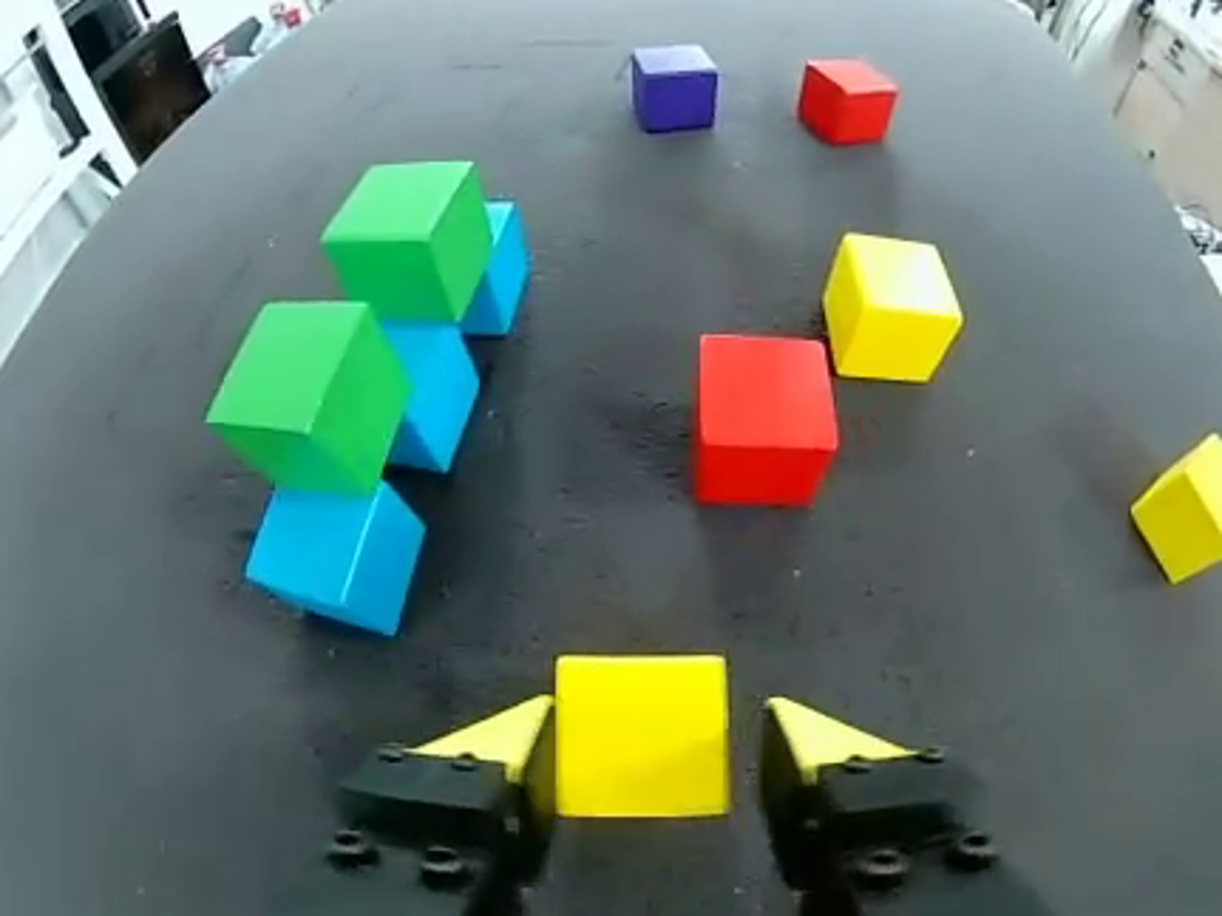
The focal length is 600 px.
Operator: Estimate the red cube located at (766, 438)'s real width, not how big it looks in the image. (in cm)
Robot: 3.1 cm
Operator: Can you estimate how far the purple cube located at (673, 77) is from the red cube located at (766, 438)? (in cm)
Robot: 17.2 cm
Operator: i need the depth for the blue cube located at (338, 554)
(in cm)
Robot: 11.4 cm
Operator: Camera-to-yellow cube located at (642, 721) range? (in cm)
Robot: 10.3 cm
Operator: depth of the red cube located at (766, 438)
(in cm)
Robot: 12.9 cm
